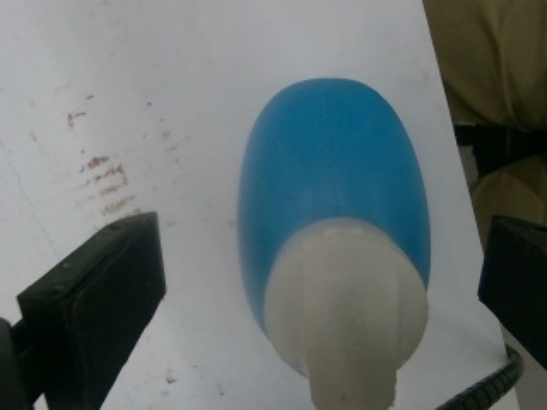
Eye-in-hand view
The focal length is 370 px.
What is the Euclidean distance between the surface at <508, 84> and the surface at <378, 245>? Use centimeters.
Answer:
About 38.2 cm apart.
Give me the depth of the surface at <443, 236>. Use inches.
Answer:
The depth is 10.6 in.
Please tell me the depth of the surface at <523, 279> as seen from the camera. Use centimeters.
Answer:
8.0 cm from the camera.
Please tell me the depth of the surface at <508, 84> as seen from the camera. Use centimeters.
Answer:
About 36.3 cm.
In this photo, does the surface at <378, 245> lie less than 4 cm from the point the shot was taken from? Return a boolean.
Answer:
False
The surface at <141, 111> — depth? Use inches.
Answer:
I'd say 10.4 in.
